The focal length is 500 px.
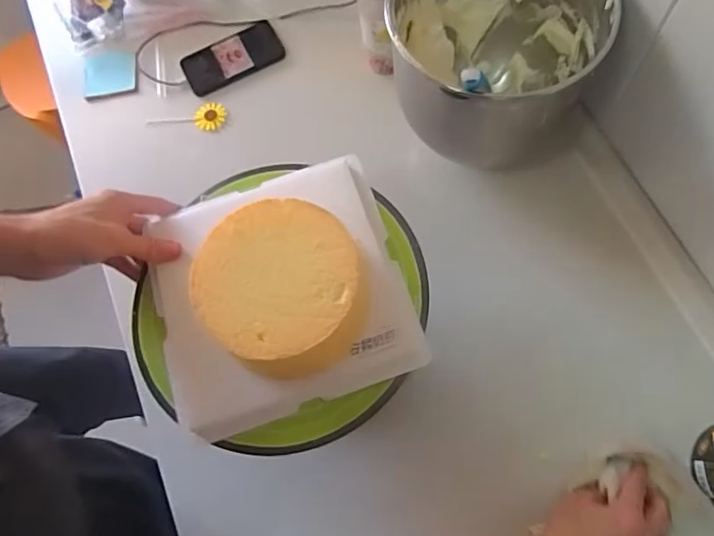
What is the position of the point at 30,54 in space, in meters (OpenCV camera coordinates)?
(-0.703, -0.462, 1.154)

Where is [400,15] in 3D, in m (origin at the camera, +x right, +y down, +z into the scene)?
(0.049, -0.280, 0.555)

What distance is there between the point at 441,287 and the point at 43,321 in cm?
139.9

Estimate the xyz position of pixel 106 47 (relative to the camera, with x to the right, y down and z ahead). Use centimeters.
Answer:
(-37.4, -33.1, 79.1)

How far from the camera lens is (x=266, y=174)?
55.6 centimetres

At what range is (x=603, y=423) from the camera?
2.088 feet

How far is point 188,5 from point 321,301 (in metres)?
0.595

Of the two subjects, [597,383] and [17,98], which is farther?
[17,98]

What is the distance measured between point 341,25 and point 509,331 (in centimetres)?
52.6

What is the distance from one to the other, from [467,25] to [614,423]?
0.553 meters

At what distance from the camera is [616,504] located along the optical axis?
1.509ft

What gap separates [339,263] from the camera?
42.1 centimetres

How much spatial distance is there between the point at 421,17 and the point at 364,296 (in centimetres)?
35.1

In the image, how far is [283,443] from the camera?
0.465 m

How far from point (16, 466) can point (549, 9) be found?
0.708 m

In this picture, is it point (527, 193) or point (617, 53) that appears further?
point (527, 193)

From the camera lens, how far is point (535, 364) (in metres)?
0.691

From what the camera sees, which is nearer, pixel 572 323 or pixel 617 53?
pixel 617 53

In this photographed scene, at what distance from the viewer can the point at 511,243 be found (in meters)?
0.704

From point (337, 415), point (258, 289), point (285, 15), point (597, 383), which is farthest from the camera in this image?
point (285, 15)

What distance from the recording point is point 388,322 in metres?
0.469

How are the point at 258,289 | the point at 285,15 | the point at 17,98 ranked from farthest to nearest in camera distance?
1. the point at 17,98
2. the point at 285,15
3. the point at 258,289

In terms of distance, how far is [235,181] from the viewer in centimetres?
55.8
